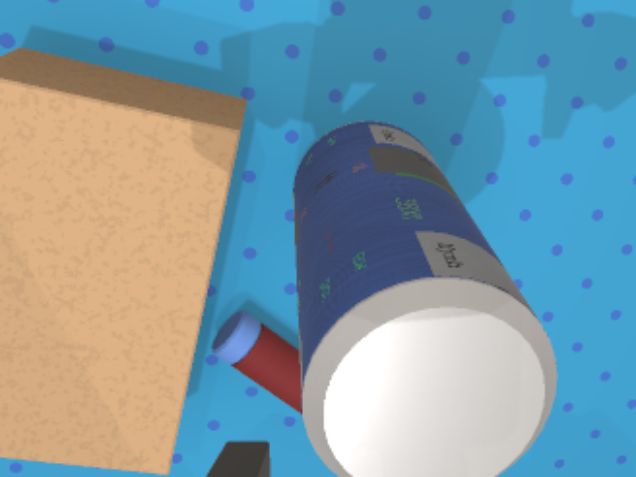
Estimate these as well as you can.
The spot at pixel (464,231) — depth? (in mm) It's roughly 171 mm from the lens.
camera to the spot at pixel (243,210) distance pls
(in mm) Close to 273 mm.
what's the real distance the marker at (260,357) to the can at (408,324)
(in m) 0.143 m
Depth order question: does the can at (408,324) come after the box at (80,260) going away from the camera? no
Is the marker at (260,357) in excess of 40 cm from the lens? no
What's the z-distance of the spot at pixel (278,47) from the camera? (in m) I'd say 0.251 m.
